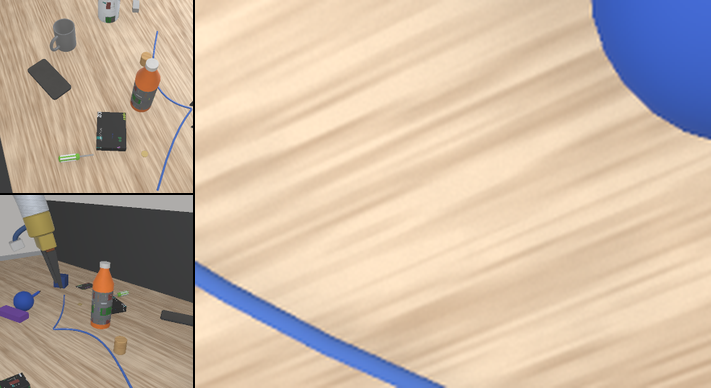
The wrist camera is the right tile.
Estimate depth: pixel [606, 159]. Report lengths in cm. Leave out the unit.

22.8

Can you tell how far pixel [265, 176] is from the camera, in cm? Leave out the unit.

22.9

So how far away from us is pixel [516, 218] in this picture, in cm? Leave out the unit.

23.2

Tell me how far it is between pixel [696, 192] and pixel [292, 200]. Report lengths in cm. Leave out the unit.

10.3

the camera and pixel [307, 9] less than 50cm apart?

Yes

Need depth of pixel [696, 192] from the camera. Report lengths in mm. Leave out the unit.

230

